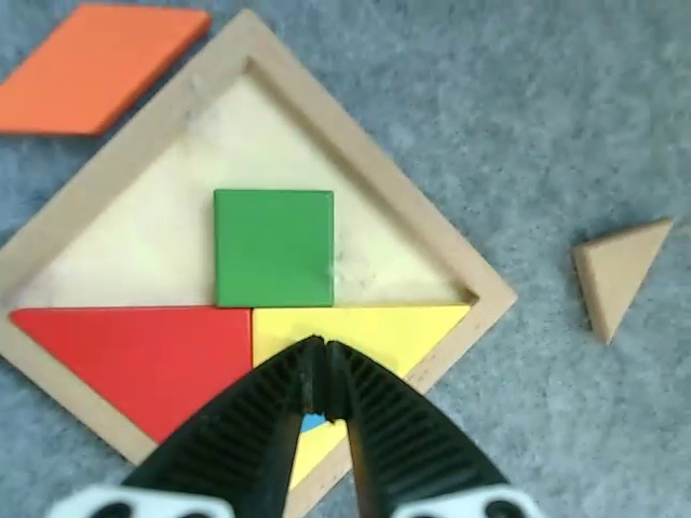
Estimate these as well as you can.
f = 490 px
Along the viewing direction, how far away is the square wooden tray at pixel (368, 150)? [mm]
150 millimeters.
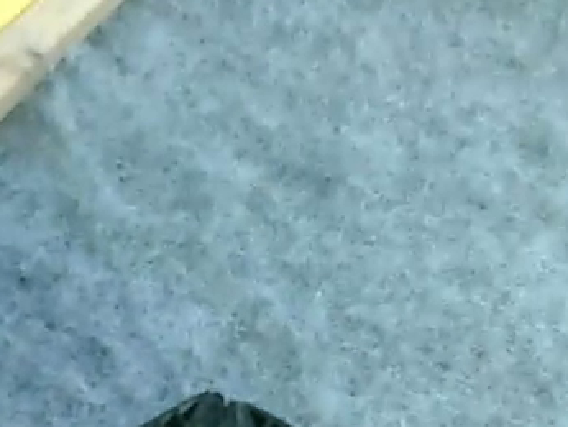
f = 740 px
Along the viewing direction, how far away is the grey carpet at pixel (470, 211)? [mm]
177 millimeters.
